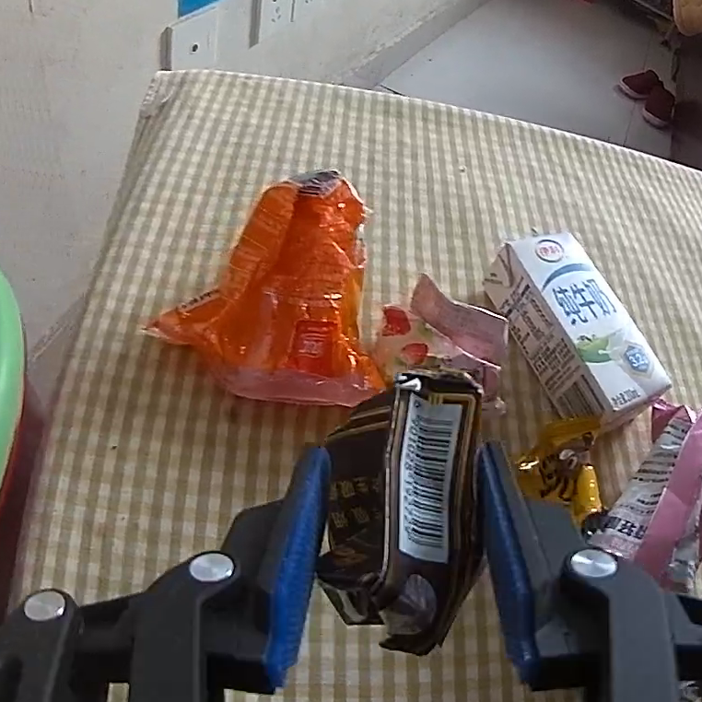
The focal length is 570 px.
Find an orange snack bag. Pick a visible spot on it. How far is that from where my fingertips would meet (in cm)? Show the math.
Where the fingertips would meet: pixel (404, 463), depth ~ 13.1 cm
Orange snack bag: pixel (277, 326), depth ~ 25.3 cm
Ahead = object depth - fingertip depth = 25.3 - 13.1 = 12.2 cm
Right of the fingertips ~ -5.7 cm
Down from the fingertips ~ -3.0 cm
Total distance = sqrt(ahead**2 + right**2 + down**2) = sqrt(12.2**2 + (-5.7)**2 + (-3.0)**2) = 13.8 cm
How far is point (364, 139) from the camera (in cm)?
39.0
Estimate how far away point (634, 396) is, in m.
0.263
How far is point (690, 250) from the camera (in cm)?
40.9
